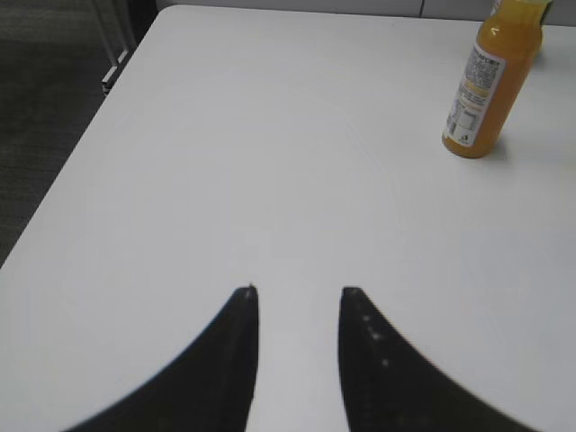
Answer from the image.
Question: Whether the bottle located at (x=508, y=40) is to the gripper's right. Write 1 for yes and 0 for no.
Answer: 1

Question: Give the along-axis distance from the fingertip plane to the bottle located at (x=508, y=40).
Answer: 29.8 centimeters

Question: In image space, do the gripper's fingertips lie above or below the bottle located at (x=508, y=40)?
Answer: Below

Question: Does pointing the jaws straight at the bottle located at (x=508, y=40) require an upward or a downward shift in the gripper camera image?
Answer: Up

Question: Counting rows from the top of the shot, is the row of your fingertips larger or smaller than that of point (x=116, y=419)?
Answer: Smaller

